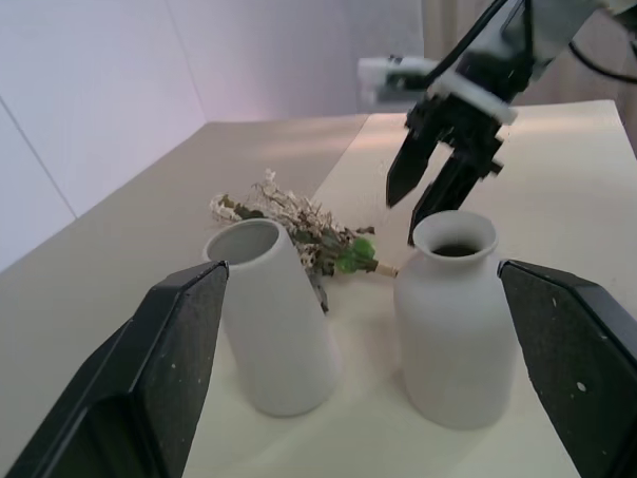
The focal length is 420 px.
Nearer to camera: the vases near [265, 318], or the surface at [370, 294]? The vases near [265, 318].
Where along the depth axis is the surface at [81, 376], counting from the camera? Give it in centimetres. A rough figure will do. Don't use digits. Six centimetres.
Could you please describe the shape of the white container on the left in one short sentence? It is roughly a cylinder with a round opening at the top.
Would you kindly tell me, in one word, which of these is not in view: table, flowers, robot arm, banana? Banana.
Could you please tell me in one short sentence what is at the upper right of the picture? It is a robot arm with a black gripper.
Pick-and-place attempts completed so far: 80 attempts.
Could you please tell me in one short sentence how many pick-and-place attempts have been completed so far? So far, 80 attempts have been completed.
